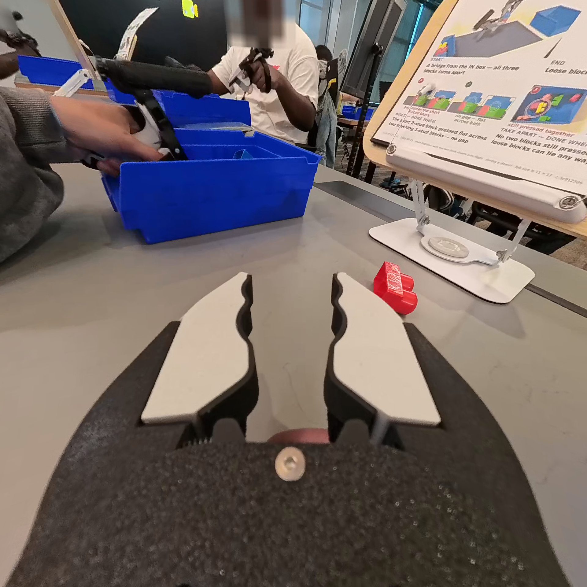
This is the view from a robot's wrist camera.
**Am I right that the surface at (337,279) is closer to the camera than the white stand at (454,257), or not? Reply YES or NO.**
YES.

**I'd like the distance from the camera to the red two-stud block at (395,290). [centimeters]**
25.7

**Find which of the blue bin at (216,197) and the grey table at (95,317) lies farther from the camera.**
blue bin

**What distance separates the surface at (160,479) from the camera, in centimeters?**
4.7

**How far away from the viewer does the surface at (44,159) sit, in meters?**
0.274

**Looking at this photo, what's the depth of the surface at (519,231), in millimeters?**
292

